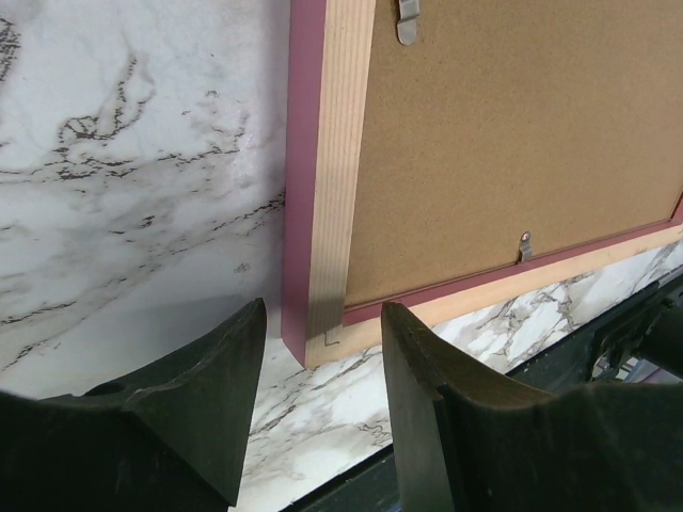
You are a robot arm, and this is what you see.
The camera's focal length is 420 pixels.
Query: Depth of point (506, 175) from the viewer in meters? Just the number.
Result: 0.186
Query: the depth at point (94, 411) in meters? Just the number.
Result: 0.047
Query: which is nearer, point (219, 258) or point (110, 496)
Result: point (110, 496)
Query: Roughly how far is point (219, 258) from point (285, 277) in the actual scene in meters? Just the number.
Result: 0.026
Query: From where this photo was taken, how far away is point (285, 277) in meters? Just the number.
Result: 0.155
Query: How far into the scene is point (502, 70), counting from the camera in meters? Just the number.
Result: 0.159
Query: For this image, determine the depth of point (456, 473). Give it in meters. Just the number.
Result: 0.061
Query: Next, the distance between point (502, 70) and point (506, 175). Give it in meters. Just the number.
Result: 0.046
